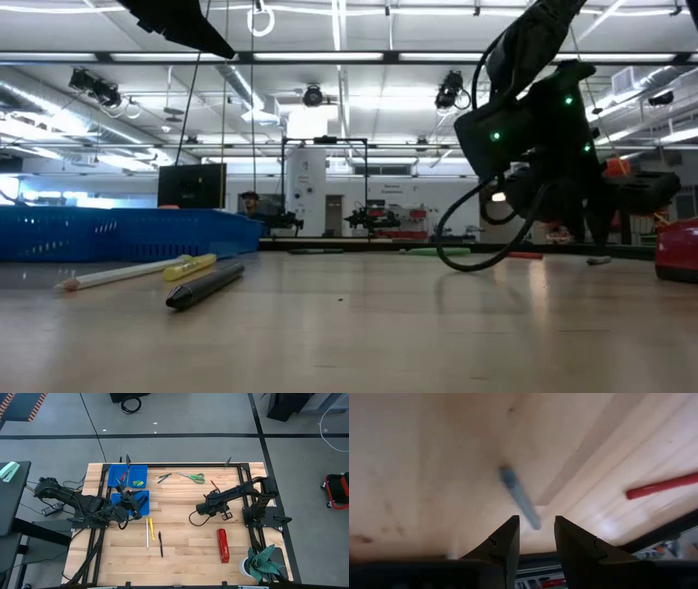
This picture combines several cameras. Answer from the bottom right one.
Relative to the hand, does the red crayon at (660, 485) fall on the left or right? right
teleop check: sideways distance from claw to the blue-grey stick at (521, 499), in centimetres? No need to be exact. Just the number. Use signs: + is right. -1
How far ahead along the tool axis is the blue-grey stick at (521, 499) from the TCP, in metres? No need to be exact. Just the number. 0.02
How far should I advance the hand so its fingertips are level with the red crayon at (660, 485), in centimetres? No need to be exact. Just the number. 5
